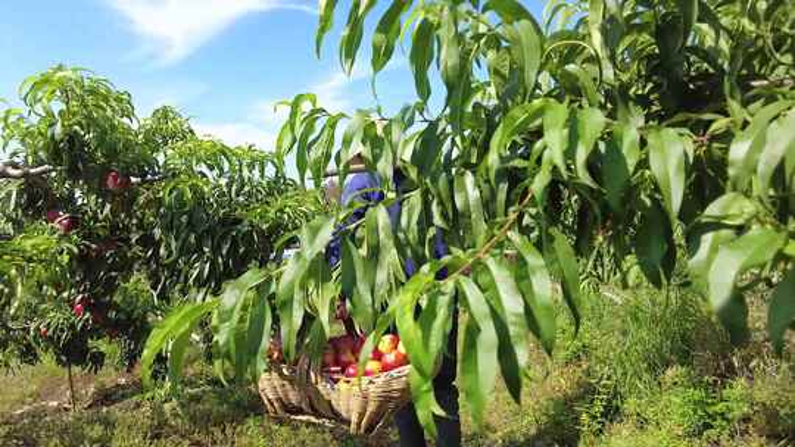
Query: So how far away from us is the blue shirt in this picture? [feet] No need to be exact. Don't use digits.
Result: Eight feet
